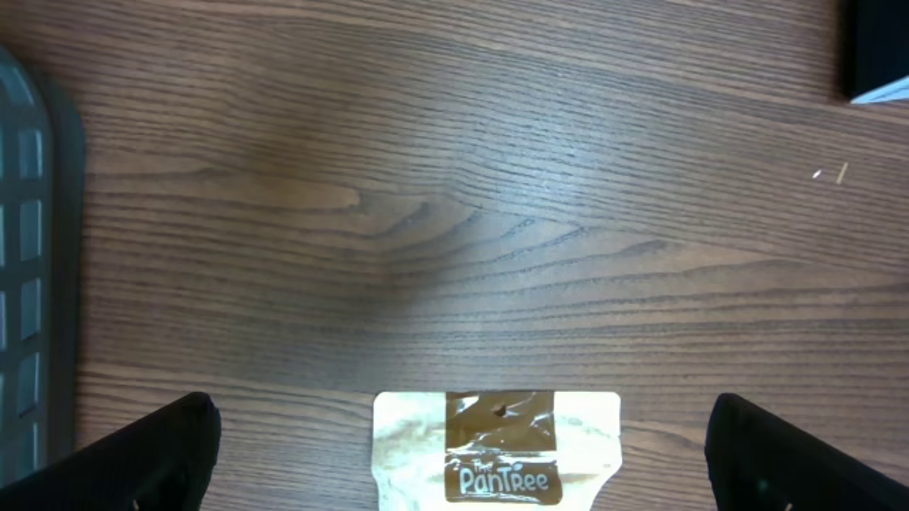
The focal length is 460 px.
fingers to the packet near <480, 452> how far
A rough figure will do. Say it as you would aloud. twenty centimetres
